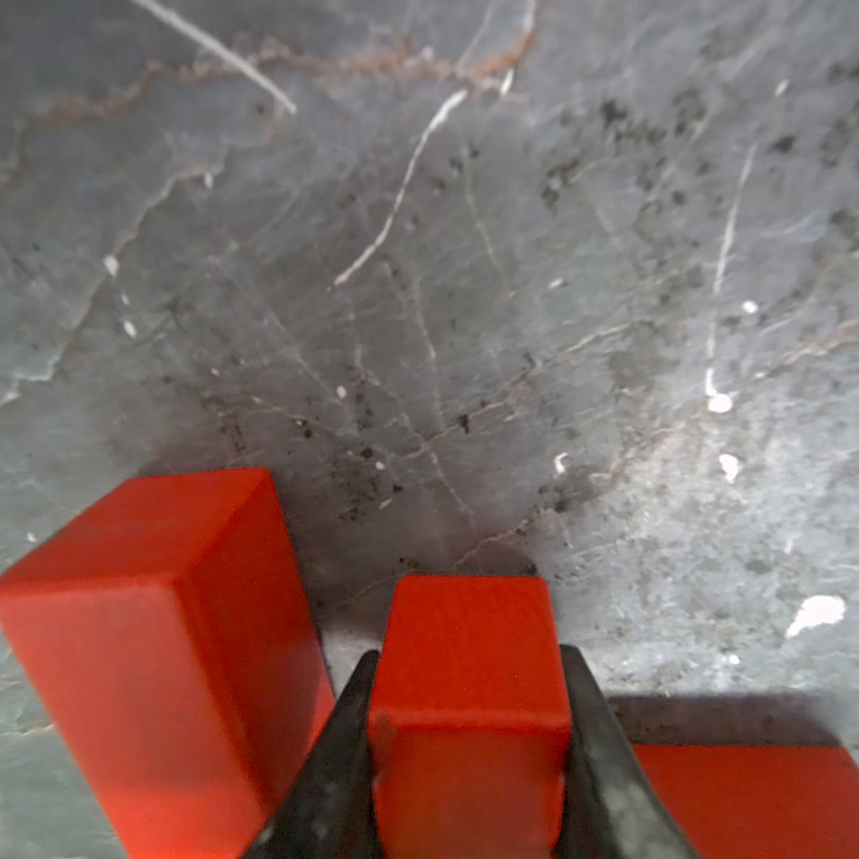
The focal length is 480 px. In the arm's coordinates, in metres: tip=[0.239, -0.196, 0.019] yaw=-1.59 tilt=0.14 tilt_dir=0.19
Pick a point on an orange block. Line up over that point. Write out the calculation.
Orange block: at (754, 803)
Spot straight below the gripper: (471, 648)
Gap right in the image ≈ 0.060 m
Gap up in the image ≈ -0.026 m
Image right, in the arm's axes = (cos(yaw), sin(yaw)) = (cos(-1.59), sin(-1.59)) = (-0.019, -1.000)
Image up, in the arm's axes = (-sin(yaw), cos(yaw)) = (1.000, -0.019)
Move = gap right × image right + gap up × image up = 0.060 × (-0.019, -1.000) + (-0.026) × (1.000, -0.019) = (-0.027, -0.060) m
New position = tip + move = (0.239, -0.196) + (-0.027, -0.060) = (0.212, -0.256) m
Distance to move = √((-0.027)² + (-0.060)²) = 0.066 m
Lined up before the move (within 0.02 m)? 0.066 ≥ 0.02, so no
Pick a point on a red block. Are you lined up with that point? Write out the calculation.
Red block: at (153, 613)
Spot straight below the gripper: (471, 648)
Gap right in the image ≈ -0.042 m
Gap up in the image ≈ 0.034 m
Image right, in the arm's axes = (cos(yaw), sin(yaw)) = (cos(-1.59), sin(-1.59)) = (-0.019, -1.000)
Image up, in the arm's axes = (-sin(yaw), cos(yaw)) = (1.000, -0.019)
Move = gap right × image right + gap up × image up = -0.042 × (-0.019, -1.000) + 0.034 × (1.000, -0.019) = (0.035, 0.041) m
New position = tip + move = (0.239, -0.196) + (0.035, 0.041) = (0.274, -0.155) m
Distance to move = √(0.035² + 0.041²) = 0.054 m
Lined up (within 0.02 m)? 0.054 ≥ 0.02, so no
